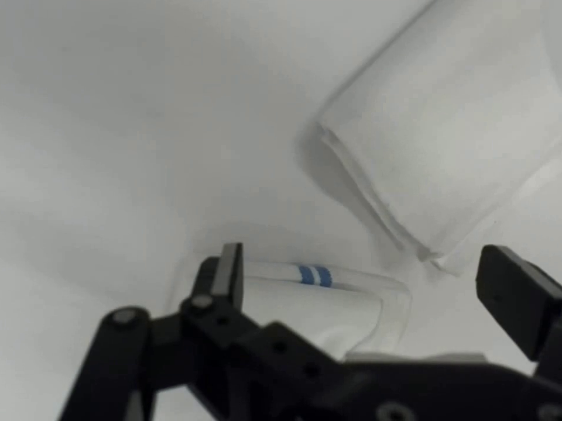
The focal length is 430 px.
1. Camera distance of the point at (465, 71) (m)?
0.281
2. Camera distance of the point at (344, 141) (m)?
0.275
3. Camera distance of the point at (520, 238) (m)?
0.367
4. Camera distance of the point at (78, 80) (m)?
0.230
5. Camera distance of the point at (270, 302) (m)?
0.304
6. Camera distance of the point at (441, 49) (m)?
0.269
7. How far away does the point at (494, 183) sit from the point where this was shot (m)?
0.313
8. Compute the norm of the vector from the point at (344, 141) to the point at (78, 80). In m, please.
0.158
